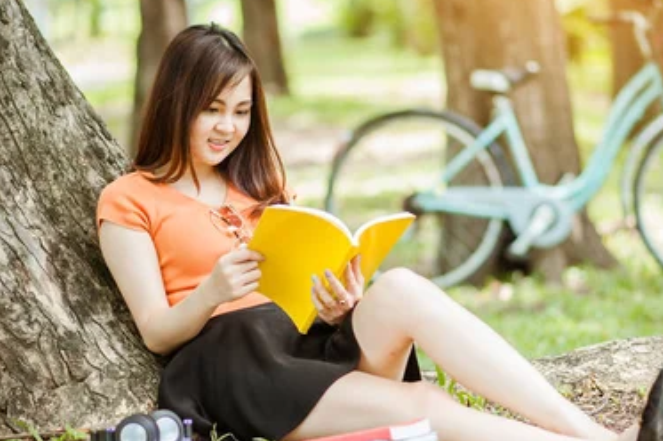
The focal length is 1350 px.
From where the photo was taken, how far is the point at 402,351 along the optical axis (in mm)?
3479

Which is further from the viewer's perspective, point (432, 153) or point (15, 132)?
point (432, 153)

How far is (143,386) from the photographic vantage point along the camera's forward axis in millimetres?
3819

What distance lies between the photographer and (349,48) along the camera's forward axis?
35.2 meters

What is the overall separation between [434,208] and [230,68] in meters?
3.43

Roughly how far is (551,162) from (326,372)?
3.89 meters

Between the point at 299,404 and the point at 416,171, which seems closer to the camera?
the point at 299,404

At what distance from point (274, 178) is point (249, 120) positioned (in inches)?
7.6

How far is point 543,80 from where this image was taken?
706cm

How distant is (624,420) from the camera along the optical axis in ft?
12.8

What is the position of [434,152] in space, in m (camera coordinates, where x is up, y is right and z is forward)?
(0.54, 0.81, 10.53)

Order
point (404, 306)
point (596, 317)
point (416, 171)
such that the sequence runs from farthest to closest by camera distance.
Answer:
point (416, 171) → point (596, 317) → point (404, 306)

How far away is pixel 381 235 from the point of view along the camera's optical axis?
341cm

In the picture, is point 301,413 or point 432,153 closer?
point 301,413

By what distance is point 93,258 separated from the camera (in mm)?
3893

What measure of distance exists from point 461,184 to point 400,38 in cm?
2744

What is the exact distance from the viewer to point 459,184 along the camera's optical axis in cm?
712

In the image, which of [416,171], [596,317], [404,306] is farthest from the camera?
[416,171]

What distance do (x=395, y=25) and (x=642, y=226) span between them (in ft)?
95.5

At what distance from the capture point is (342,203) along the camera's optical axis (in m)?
9.32

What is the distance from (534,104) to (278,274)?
154 inches

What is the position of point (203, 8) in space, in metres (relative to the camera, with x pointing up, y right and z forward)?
(5.76, -3.47, 36.75)

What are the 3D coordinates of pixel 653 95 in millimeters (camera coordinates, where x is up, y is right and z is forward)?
(654, 1678, 6960)
